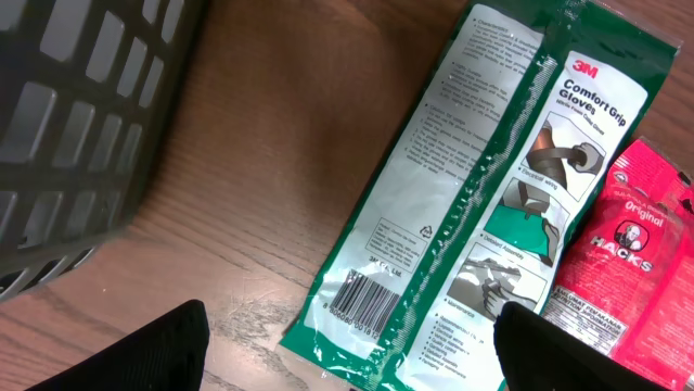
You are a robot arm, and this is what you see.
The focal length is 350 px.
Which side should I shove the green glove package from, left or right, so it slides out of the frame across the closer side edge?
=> Left.
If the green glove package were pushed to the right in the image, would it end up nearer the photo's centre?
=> No.
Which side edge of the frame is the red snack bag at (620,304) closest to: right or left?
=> Right.
